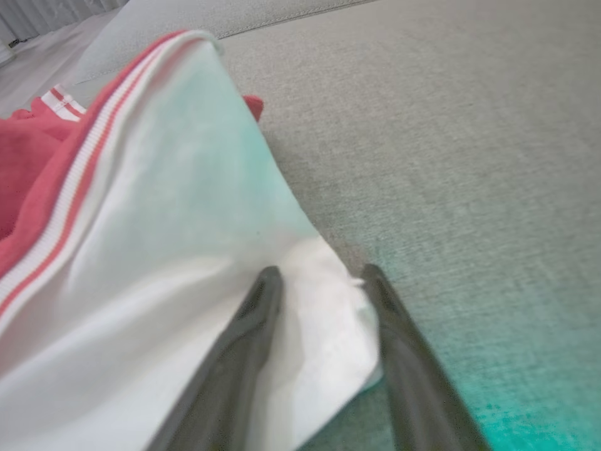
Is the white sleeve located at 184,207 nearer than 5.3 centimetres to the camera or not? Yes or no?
no
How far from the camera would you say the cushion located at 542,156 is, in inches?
About 4.2 inches.
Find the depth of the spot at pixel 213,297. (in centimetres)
Roughly 9.4 centimetres from the viewpoint.
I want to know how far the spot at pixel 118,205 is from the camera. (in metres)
Roughly 0.092 metres from the viewpoint.
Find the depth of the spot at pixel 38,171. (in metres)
0.117 metres.
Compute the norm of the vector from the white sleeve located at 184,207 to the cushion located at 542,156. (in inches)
Approximately 4.9 inches.
